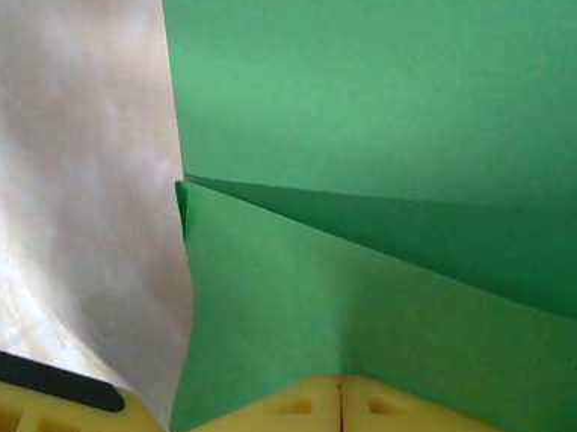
Which object, point x=405, y=292 or point x=182, y=70, has more distance to the camera? Point x=182, y=70
Find the distance between point x=114, y=115 and the camera. No need to be exact. Around 13 cm
What margin of depth does point x=6, y=221 have over point x=209, y=163? No need to be exact. Around 10 cm
the camera and point x=491, y=120 less than 4 cm apart? (yes/no) No
What's the length of the vector from point x=114, y=115 to point x=182, y=70? No need to be exact. Around 3 cm
Along the viewing direction, how far away is point x=452, y=35? No need to be exact. Around 6 cm
Could you work out the distance between point x=491, y=120 and point x=452, y=35? No need to be exact. Around 1 cm
